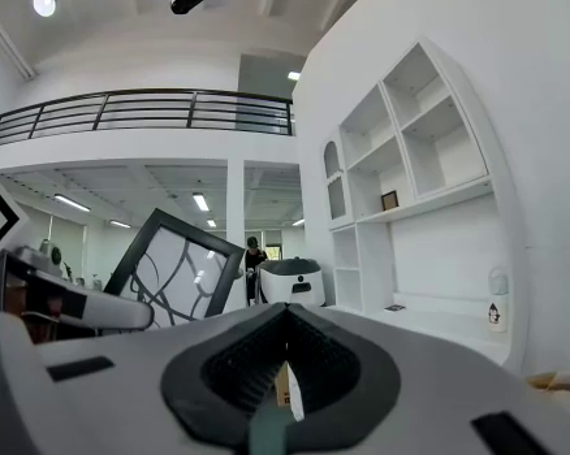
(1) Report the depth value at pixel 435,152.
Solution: 733 millimetres
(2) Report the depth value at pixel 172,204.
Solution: 4221 millimetres
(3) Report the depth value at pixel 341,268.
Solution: 1183 millimetres
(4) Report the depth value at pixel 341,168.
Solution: 1110 millimetres
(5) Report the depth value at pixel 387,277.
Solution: 1034 millimetres
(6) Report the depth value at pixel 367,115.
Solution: 1000 millimetres
